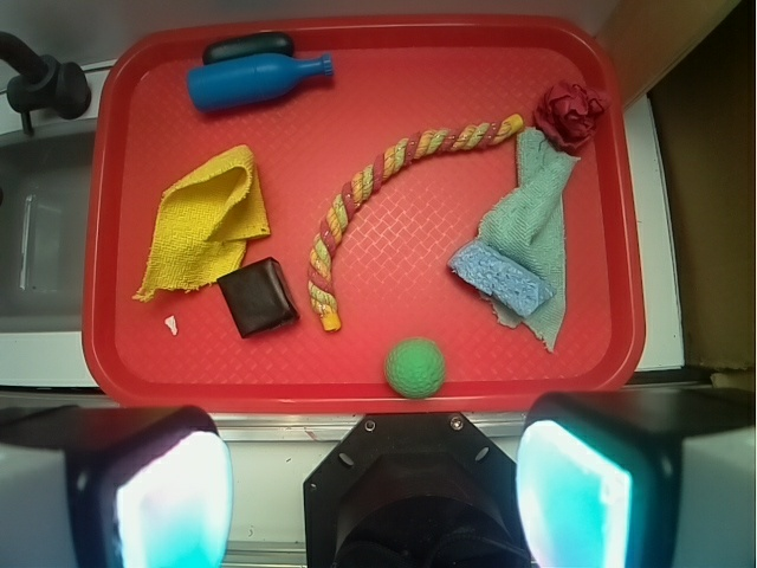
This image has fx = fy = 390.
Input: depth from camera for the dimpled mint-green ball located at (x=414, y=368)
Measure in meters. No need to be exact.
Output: 0.25 m
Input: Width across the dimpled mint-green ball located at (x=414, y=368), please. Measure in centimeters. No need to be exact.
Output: 4 cm
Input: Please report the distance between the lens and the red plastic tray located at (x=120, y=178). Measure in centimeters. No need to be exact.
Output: 30 cm
